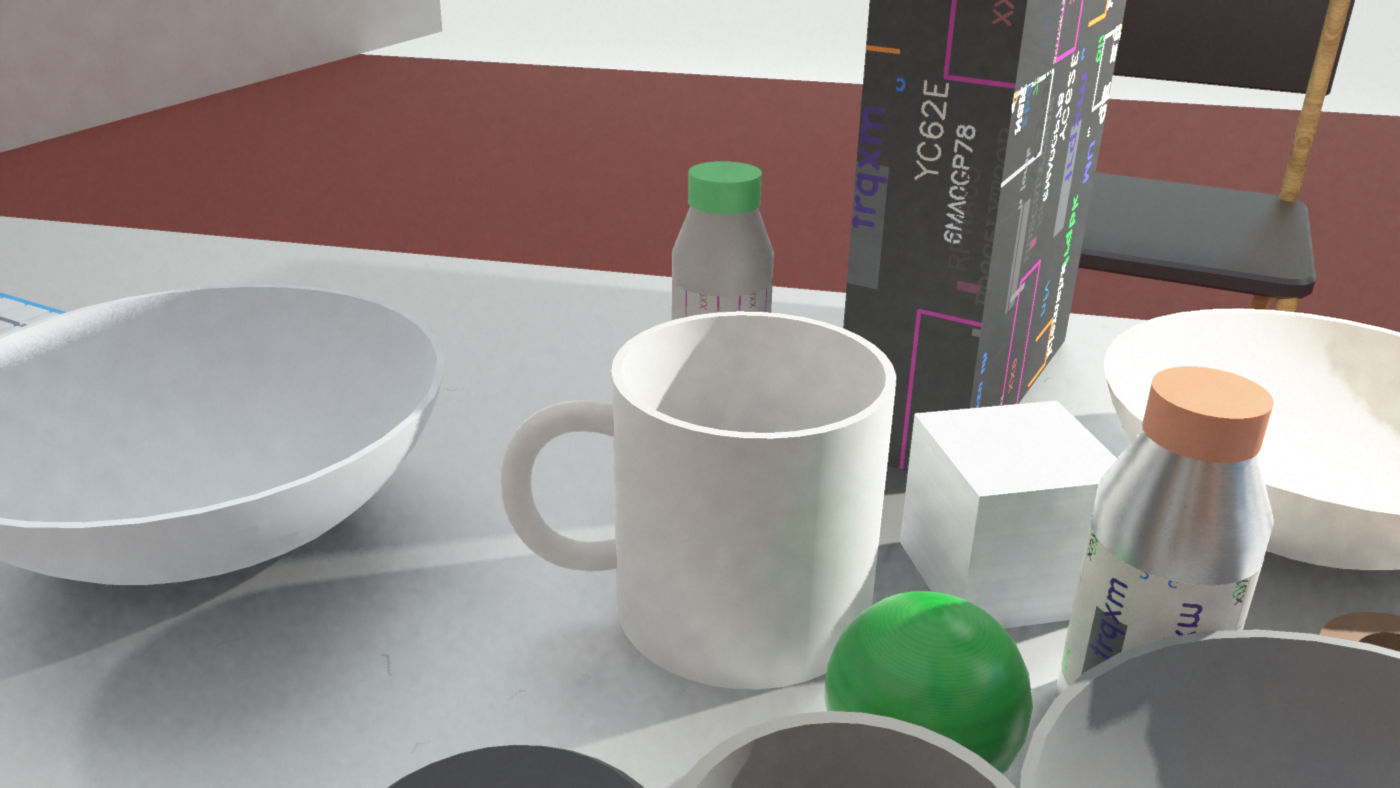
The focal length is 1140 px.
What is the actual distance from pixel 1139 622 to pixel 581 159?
136.25 inches

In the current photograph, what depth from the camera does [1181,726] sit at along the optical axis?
0.305 metres

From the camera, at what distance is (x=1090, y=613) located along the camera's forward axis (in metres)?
0.326

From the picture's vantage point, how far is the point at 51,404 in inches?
18.11

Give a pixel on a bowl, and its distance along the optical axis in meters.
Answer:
[202,427], 0.486 meters

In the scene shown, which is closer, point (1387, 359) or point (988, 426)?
point (988, 426)

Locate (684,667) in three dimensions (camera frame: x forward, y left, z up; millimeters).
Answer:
(362, 5, -87)

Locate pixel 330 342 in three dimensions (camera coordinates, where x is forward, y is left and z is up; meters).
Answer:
(0.497, 0.161, 0.022)

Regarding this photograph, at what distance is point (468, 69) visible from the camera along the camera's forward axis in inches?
189.08

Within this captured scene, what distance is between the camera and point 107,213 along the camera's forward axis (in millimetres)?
3107

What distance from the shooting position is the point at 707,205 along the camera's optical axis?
0.460m

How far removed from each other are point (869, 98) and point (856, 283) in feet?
0.240

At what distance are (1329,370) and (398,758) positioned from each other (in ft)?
1.364

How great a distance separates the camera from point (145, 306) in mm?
489

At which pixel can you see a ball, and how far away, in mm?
(935, 672), 293 mm

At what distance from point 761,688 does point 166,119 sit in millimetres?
4234

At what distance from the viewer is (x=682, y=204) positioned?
10.672ft

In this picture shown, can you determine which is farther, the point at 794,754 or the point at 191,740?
the point at 191,740

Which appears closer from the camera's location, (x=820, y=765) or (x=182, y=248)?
(x=820, y=765)
